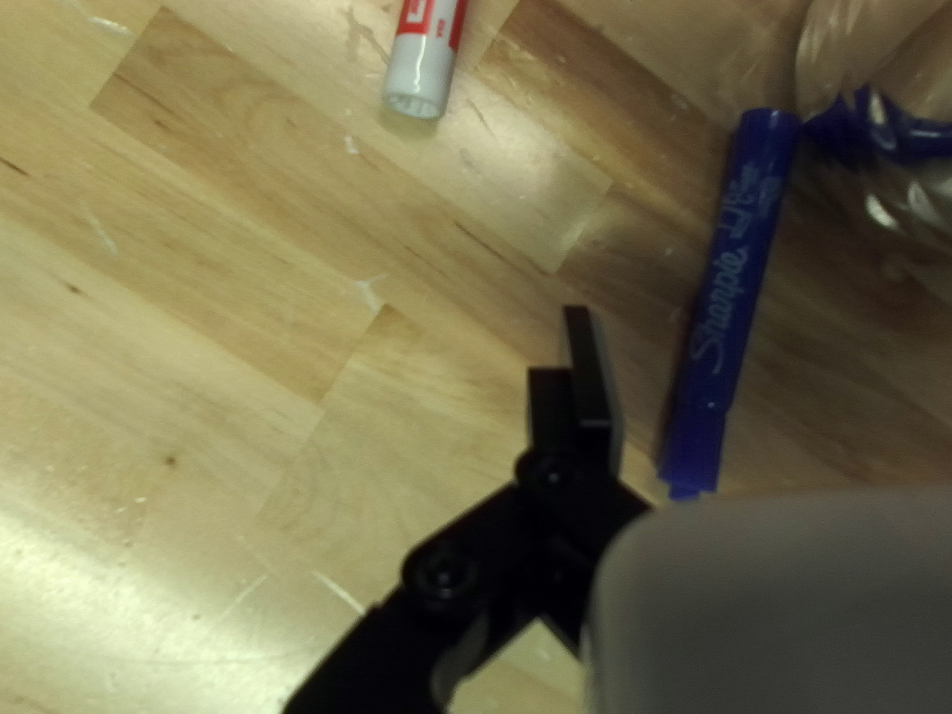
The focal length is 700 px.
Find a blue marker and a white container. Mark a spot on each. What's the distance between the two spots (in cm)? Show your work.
Blue marker: at (765, 139), depth ≈ 21.2 cm
White container: at (404, 82), depth ≈ 19.5 cm
Difference in the image plane ≈ 10.7 cm
Depth difference = 21.2 − 19.5 = 1.7 cm
Total distance = √(difference in the image plane² + depth difference²) = √(10.7² + 1.7²) = 10.8 cm
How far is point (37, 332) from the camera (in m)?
0.188
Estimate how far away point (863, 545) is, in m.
0.072
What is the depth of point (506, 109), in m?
0.212
